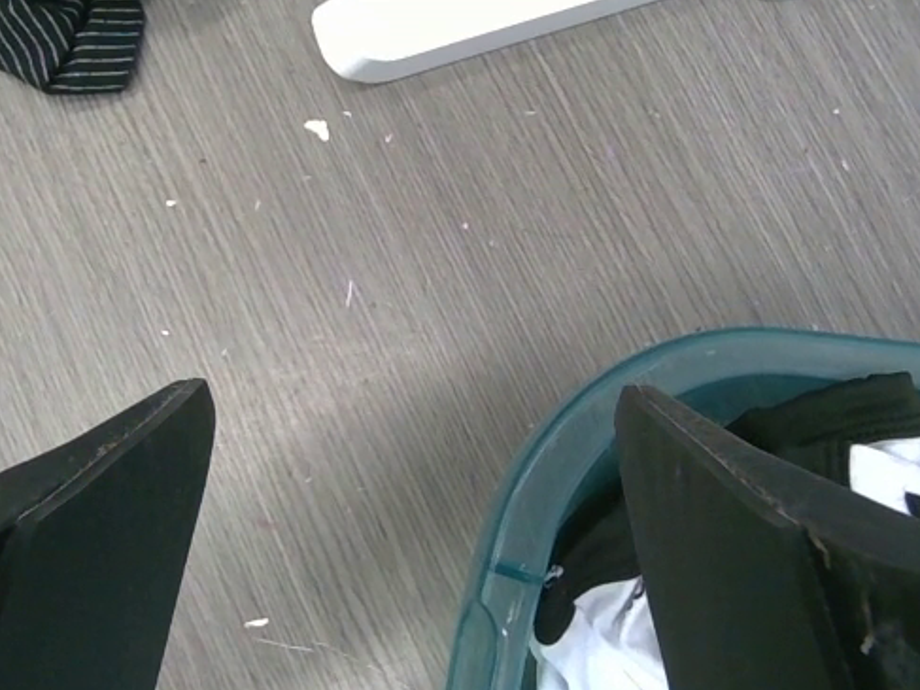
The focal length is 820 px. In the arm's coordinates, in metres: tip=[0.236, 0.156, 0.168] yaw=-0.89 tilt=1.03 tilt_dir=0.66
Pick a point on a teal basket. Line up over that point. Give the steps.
Teal basket: at (732, 369)
Spot straight below the gripper: (399, 417)
Offset right in the picture ≈ 0.090 m
Offset up in the picture ≈ 0.012 m
Picture right, in the arm's axes = (cos(yaw), sin(yaw)) = (cos(-0.89), sin(-0.89)) = (0.629, -0.777)
Picture up, in the arm's axes = (-sin(yaw), cos(yaw)) = (0.777, 0.629)
Move = offset right * picture right + offset up * picture up = 0.090 * (0.629, -0.777) + 0.012 * (0.777, 0.629) = (0.066, -0.062) m
Target = tip + move = (0.236, 0.156) + (0.066, -0.062) = (0.302, 0.094) m
Length of the move = sqrt(0.066^2 + (-0.062)^2) = 0.091 m
Already lined up (within 0.02 m)? 0.091 >= 0.02, so no
